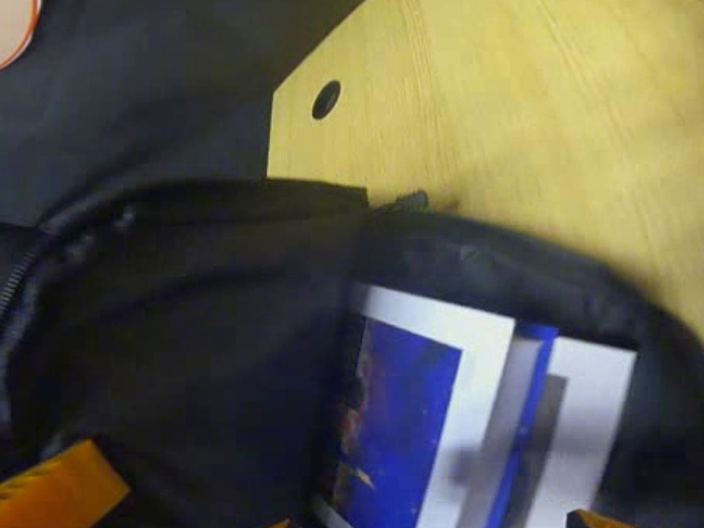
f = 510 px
Depth estimate for point <534, 275>, please.
Options: 24cm | 16cm | 10cm | 37cm
24cm

For this image, determine the depth of point <590, 83>.
Options: 18cm | 27cm | 12cm | 8cm
27cm

Could you estimate how far point <469, 77> is from the camera?
Options: 25cm | 55cm | 16cm | 37cm
37cm

Does the camera see point <575, 153> from a shorter distance than point <13, 181>?
Options: Yes | No
Yes

Is point <209, 77> farther from the camera than point <91, 39>, or is it the other way around?
Options: point <209, 77> | point <91, 39>
point <209, 77>

